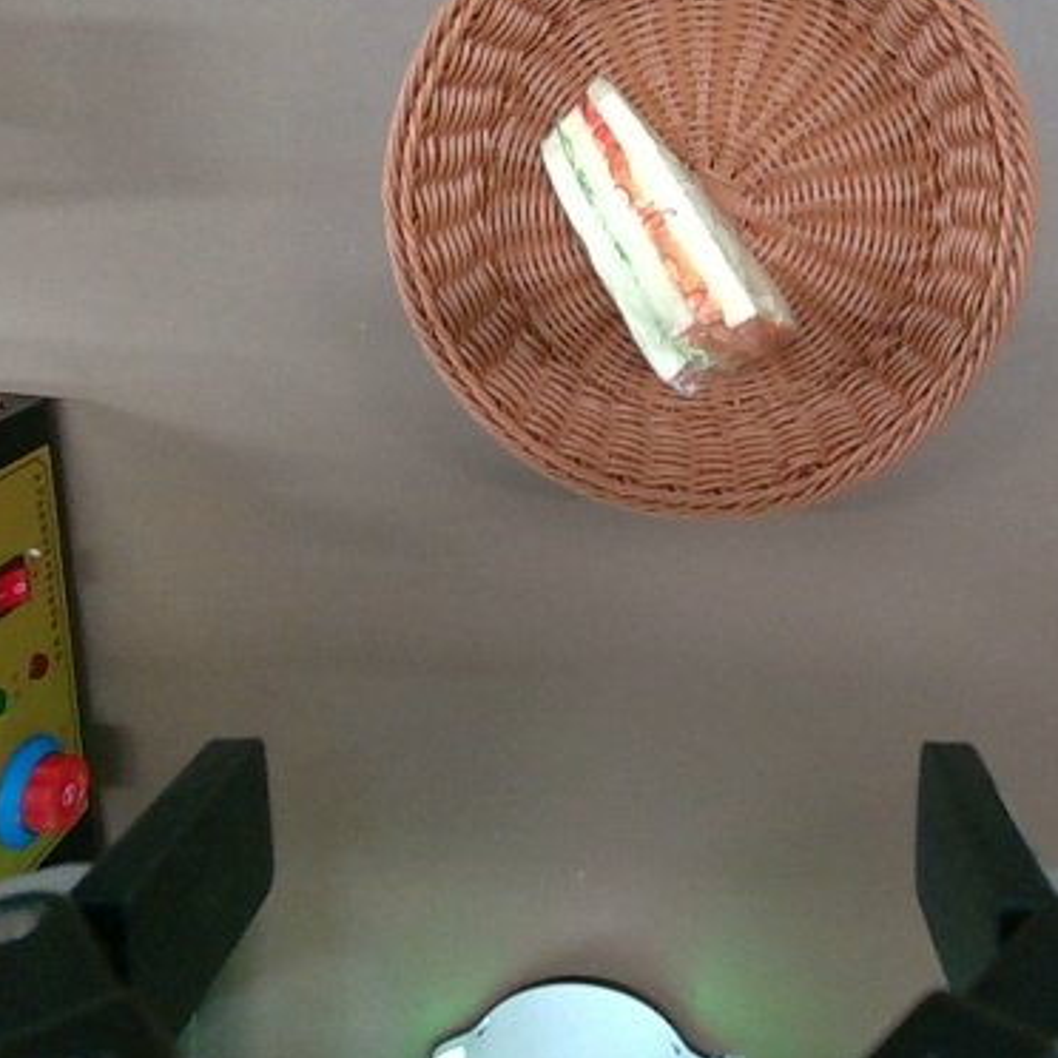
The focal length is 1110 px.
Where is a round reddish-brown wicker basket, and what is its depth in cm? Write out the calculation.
Location: (905, 49)
Opposite edges: (385, 190), (1036, 190)
Apparent size = 1036 - 385 = 651 px
Physical size: about 29.2 cm
Depth = focal length * physical size / apparent size = 1110 * 29.2 / 651 = 49.8 cm
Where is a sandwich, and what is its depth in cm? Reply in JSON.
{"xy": [664, 251], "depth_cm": 45.6}
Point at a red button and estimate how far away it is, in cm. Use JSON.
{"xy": [9, 590], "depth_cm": 56.8}
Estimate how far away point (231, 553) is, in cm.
61.9
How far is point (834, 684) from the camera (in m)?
0.625
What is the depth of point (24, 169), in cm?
56.1
